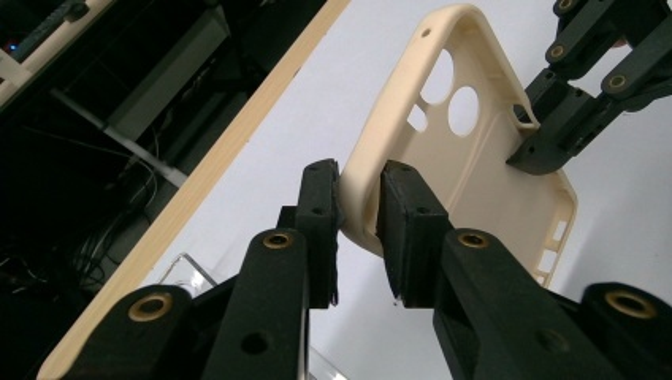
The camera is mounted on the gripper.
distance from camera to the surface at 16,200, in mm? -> 1372 millimeters
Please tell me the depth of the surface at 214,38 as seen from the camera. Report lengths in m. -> 1.69 meters
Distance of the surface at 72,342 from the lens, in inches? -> 17 inches
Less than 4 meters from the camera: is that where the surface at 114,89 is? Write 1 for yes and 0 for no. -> 1
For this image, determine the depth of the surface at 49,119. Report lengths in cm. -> 146 centimeters
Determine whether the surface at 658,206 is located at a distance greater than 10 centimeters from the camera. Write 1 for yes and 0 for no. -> 1
